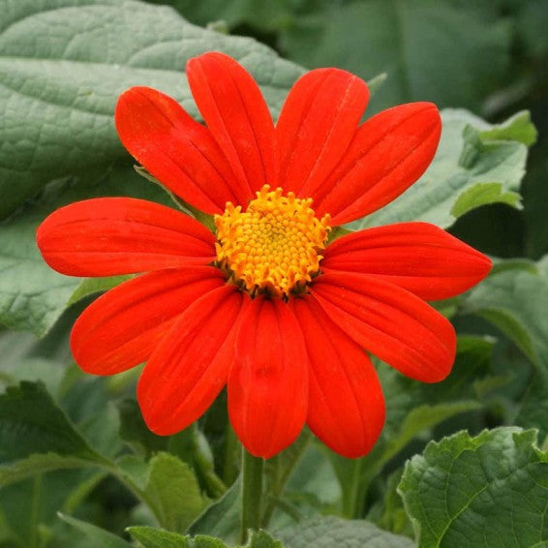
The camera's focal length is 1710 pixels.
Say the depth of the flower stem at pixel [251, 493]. Around 29.3 cm
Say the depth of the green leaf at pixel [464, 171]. Around 33.8 cm
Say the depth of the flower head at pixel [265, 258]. Around 28.1 cm
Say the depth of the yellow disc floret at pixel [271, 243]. Around 28.5 cm
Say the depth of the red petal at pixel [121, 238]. Around 27.4 cm
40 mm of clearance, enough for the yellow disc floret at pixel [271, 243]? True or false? True
